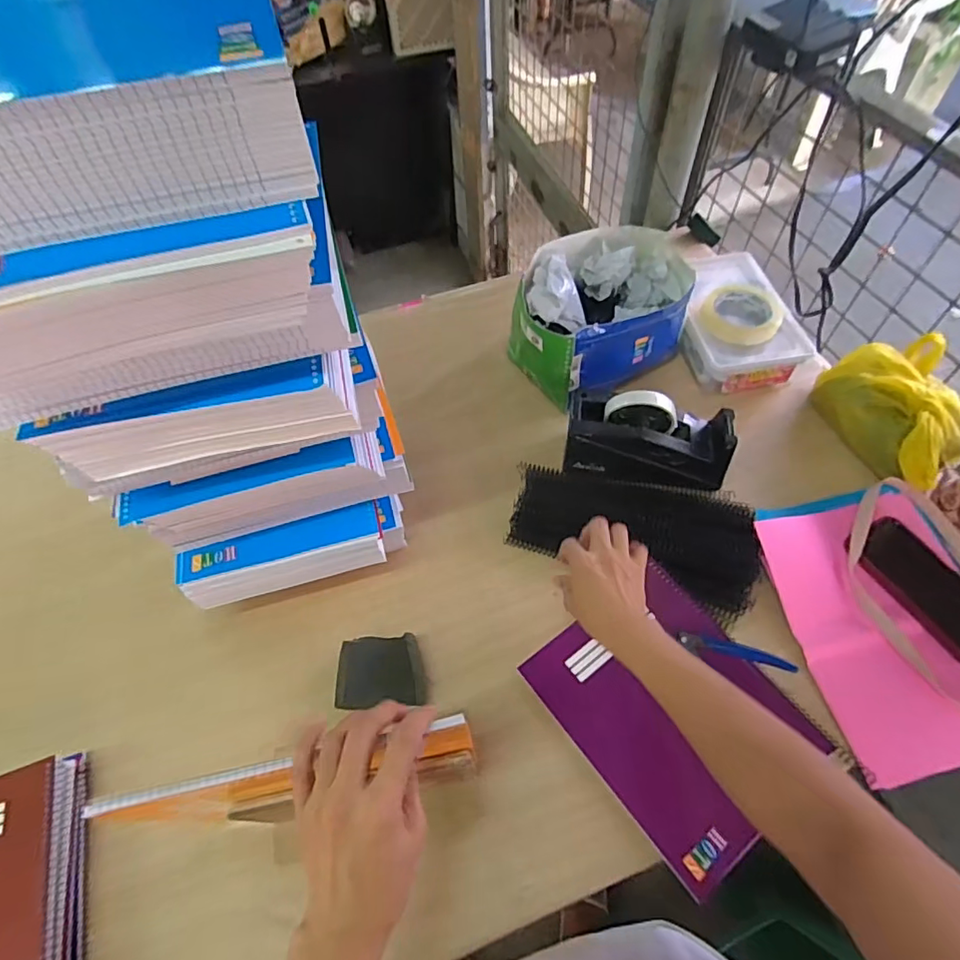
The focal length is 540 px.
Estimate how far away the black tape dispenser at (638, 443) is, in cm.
66.5
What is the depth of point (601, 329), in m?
0.712
